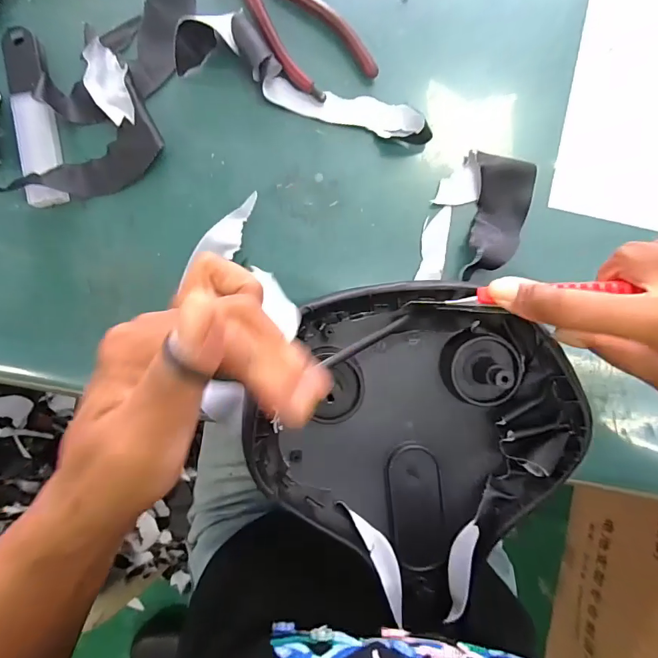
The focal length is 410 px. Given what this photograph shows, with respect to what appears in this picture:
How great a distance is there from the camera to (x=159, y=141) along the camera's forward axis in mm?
275

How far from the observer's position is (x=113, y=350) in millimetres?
141

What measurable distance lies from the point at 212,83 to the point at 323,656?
0.344m

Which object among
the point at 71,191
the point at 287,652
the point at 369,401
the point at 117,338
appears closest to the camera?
the point at 117,338

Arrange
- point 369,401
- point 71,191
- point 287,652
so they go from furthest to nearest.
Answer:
point 71,191 > point 369,401 > point 287,652

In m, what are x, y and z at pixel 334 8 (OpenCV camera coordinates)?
(0.003, -0.238, 0.287)

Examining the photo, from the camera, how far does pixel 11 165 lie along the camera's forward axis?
10.69 inches

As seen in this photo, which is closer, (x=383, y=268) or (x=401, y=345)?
(x=401, y=345)

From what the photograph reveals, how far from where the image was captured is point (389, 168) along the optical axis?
289mm

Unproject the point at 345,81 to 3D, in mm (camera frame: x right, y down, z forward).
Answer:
(11, -182, 289)

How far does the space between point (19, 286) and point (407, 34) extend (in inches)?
13.46

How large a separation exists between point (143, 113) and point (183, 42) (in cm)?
5.7

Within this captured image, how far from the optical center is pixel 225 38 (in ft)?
0.882

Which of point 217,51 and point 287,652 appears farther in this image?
point 217,51

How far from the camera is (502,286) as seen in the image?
208mm

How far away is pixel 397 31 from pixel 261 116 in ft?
0.391

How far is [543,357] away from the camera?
9.47 inches

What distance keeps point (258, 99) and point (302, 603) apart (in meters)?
0.374

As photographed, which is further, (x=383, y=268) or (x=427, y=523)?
(x=383, y=268)

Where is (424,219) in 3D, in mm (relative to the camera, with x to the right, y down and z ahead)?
(67, -79, 290)

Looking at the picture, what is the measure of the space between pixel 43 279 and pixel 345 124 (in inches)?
9.77

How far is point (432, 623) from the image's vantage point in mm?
268

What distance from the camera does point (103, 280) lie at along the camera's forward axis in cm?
28.1
